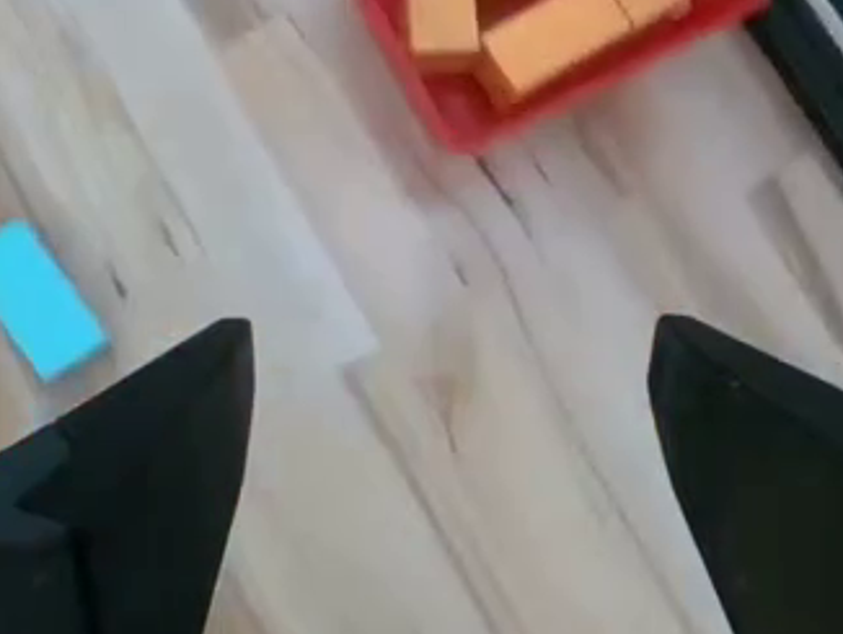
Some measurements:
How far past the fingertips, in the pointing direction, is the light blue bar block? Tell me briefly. Around 20.0 cm forward.
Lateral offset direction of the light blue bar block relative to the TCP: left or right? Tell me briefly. Easy: left.
